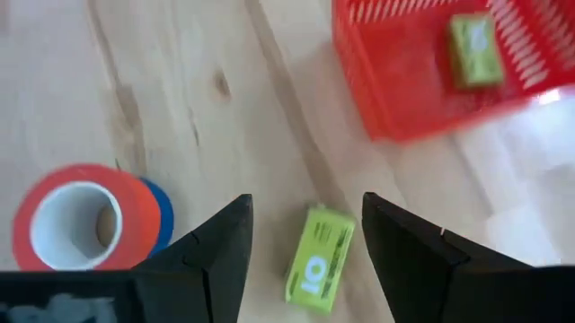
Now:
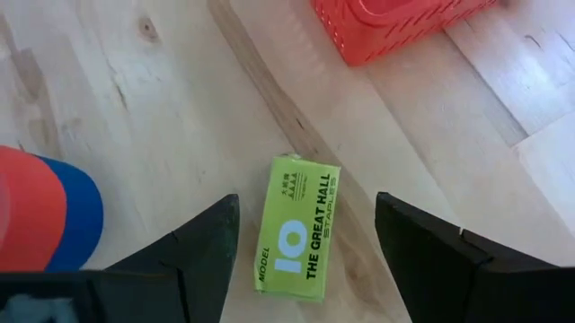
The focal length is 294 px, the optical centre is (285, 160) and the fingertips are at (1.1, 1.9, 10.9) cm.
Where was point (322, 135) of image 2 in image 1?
[343, 190]
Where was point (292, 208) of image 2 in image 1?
[318, 248]
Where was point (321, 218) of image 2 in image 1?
[337, 259]
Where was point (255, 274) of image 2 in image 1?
[286, 289]
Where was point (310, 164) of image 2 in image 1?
[335, 218]
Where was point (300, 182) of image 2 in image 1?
[327, 231]
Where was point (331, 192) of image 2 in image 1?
[346, 241]
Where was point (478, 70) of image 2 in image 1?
[469, 164]
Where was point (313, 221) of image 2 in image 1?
[331, 259]
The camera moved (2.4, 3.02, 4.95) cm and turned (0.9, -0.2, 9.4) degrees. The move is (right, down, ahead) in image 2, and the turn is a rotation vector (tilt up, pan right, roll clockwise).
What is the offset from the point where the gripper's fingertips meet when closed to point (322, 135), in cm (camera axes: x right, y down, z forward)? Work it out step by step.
In image 1: (343, 190)
Lens distortion: small
Without the rotation = (343, 190) rotated by (-0.9, 0.2, -9.4) degrees = (349, 185)
Shift in y = 185 - 135 = 50 px
Pixels from centre = 185 - 160 = 25 px
Depth = (focal length · move down - pixels from centre · move ahead) / shift = (294 · 3.02 - 25 · 4.95) / 50 = (887.88 - 123.75) / 50 = 764.13 / 50 = 15.3 cm
Right of the camera = (x - centre x) · depth / focal length = (322 - 285) · 15.3 / 294 = 1.9 cm
Down from the camera = (y - centre y) · depth / focal length = (135 - 160) · 15.3 / 294 = -1.3 cm
From the fingertips = (right, down, depth) - fingertips = (1.9, -1.3, 15.3) - (1.1, 1.9, 10.9) = (0.8, -3.2, 4.4) cm
Would closing now pinch that exact spot? no
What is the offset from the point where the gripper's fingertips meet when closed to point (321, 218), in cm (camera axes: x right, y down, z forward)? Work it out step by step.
In image 1: (337, 259)
Lens distortion: small
Without the rotation = (337, 259) rotated by (-0.9, 0.2, -9.4) degrees = (354, 254)
Shift in y = 254 - 218 = 36 px
Pixels from centre = 254 - 160 = 94 px
Depth = (focal length · move down - pixels from centre · move ahead) / shift = (294 · 3.02 - 94 · 4.95) / 36 = (887.88 - 465.3) / 36 = 422.58 / 36 = 11.7 cm
Right of the camera = (x - centre x) · depth / focal length = (321 - 285) · 11.7 / 294 = 1.4 cm
Down from the camera = (y - centre y) · depth / focal length = (218 - 160) · 11.7 / 294 = 2.3 cm
From the fingertips = (right, down, depth) - fingertips = (1.4, 2.3, 11.7) - (1.1, 1.9, 10.9) = (0.3, 0.4, 0.8) cm
Would closing now pinch that exact spot? maybe
